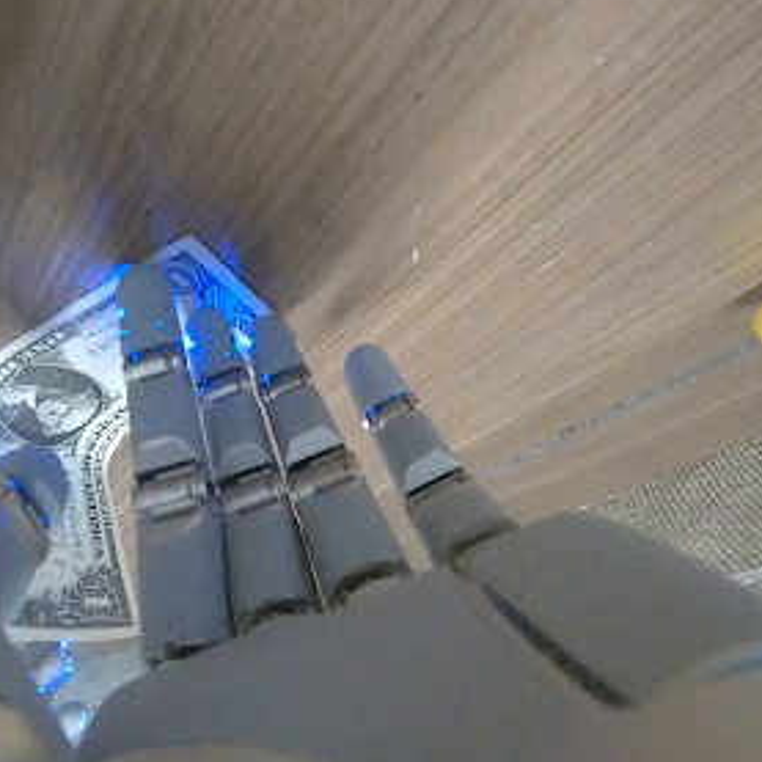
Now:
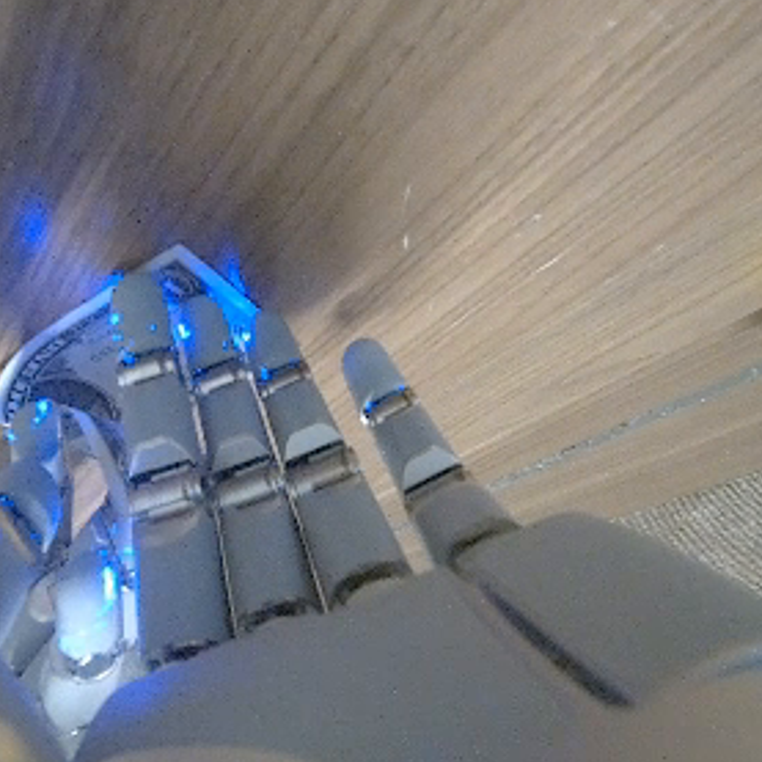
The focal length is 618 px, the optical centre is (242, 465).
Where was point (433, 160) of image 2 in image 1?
[441, 184]
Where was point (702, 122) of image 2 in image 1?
[684, 135]
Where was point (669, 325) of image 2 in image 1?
[660, 313]
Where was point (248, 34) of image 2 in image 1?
[278, 90]
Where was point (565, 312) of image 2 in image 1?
[562, 307]
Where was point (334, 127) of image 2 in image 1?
[352, 162]
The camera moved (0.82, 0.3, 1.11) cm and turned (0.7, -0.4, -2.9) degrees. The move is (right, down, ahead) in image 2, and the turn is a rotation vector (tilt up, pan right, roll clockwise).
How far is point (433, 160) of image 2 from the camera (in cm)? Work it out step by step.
Match in image 1: (441, 184)
Lens distortion: small, but non-square pixels can throw off triangulation
Estimated depth: about 11.2 cm
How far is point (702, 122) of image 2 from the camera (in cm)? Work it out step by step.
Match in image 1: (684, 135)
Lens distortion: small, but non-square pixels can throw off triangulation
Estimated depth: about 11.3 cm
